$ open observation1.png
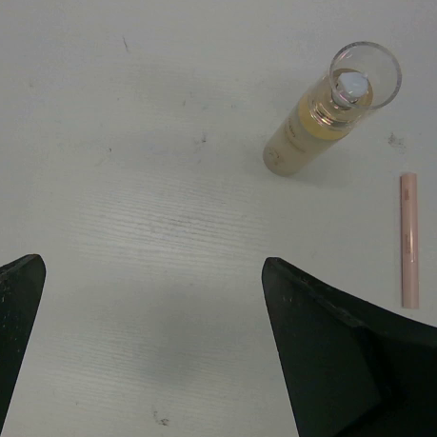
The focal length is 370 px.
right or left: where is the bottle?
right
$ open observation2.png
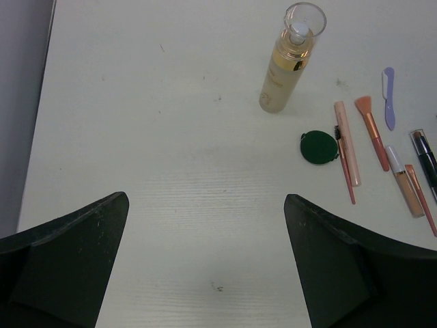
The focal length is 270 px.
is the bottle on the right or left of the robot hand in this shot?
right
